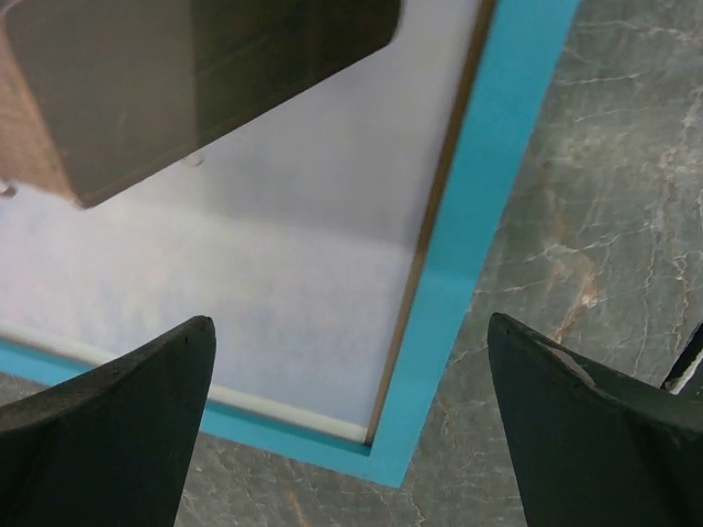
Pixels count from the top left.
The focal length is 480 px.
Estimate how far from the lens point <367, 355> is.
About 0.22 m.

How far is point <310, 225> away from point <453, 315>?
About 0.07 m.

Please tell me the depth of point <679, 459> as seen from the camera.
About 0.06 m.

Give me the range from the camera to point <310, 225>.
About 0.18 m.

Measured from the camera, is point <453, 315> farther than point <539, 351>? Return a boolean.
True

